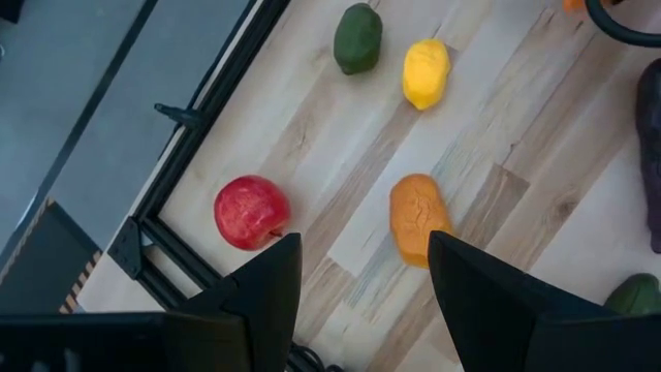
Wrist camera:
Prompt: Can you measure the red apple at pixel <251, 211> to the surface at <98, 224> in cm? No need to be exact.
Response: 172 centimetres.

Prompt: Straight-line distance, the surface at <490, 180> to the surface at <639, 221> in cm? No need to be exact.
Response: 13 centimetres.

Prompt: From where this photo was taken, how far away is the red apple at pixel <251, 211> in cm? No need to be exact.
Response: 34 centimetres.

